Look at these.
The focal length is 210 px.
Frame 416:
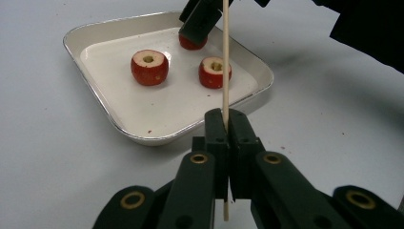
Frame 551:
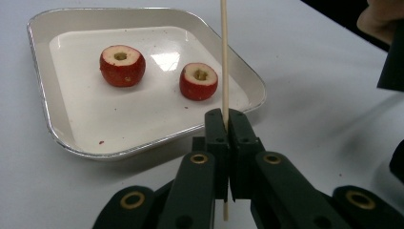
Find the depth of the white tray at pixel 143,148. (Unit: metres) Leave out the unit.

0.108

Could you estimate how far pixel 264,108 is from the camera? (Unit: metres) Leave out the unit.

0.181

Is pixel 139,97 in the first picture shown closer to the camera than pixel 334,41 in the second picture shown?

yes

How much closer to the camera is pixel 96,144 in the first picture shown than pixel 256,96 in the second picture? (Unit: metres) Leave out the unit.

0.034

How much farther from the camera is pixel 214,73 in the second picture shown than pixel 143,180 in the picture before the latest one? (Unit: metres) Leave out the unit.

0.035

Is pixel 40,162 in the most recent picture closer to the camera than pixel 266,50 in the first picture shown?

yes

